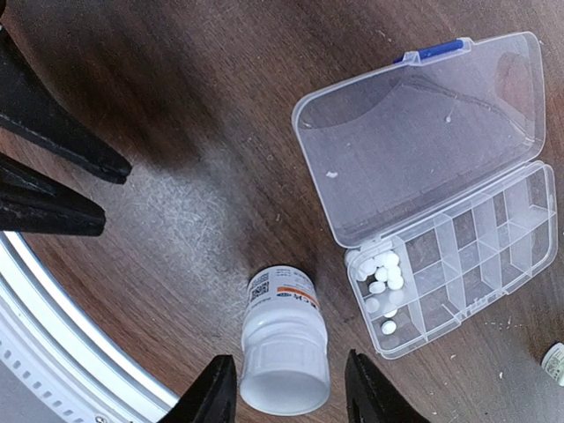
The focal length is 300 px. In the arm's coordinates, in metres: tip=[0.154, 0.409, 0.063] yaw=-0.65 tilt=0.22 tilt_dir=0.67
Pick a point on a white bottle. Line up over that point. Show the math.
White bottle: at (285, 381)
Spot straight below the gripper: (291, 369)
Gap right in the image ≈ -0.003 m
Gap up in the image ≈ 0.005 m (measured in the arm's xy plane; from this camera angle, the point appears below the landing spot)
Image right, in the arm's axes = (cos(yaw), sin(yaw)) = (cos(-0.65), sin(-0.65)) = (0.796, -0.605)
Image up, in the arm's axes = (-sin(yaw), cos(yaw)) = (0.605, 0.796)
Move = gap right · image right + gap up · image up = -0.003 · (0.796, -0.605) + 0.005 · (0.605, 0.796) = (0.001, 0.006) m
Target = tip + move = (0.154, 0.409) + (0.001, 0.006) = (0.155, 0.415) m
Length of the move = √(0.001² + 0.006²) = 0.006 m
Lined up already (within 0.02 m)? 0.006 < 0.02, so yes
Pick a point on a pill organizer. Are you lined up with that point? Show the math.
Pill organizer: at (421, 145)
Spot straight below the gripper: (291, 369)
Gap right in the image ≈ 0.065 m
Gap up in the image ≈ 0.073 m
Image right, in the arm's axes = (cos(yaw), sin(yaw)) = (cos(-0.65), sin(-0.65)) = (0.796, -0.605)
Image up, in the arm's axes = (-sin(yaw), cos(yaw)) = (0.605, 0.796)
Move = gap right · image right + gap up · image up = 0.065 · (0.796, -0.605) + 0.073 · (0.605, 0.796) = (0.096, 0.019) m
Target = tip + move = (0.154, 0.409) + (0.096, 0.019) = (0.250, 0.428) m
Length of the move = √(0.096² + 0.019²) = 0.098 m
Lined up (within 0.02 m)? 0.098 ≥ 0.02, so no
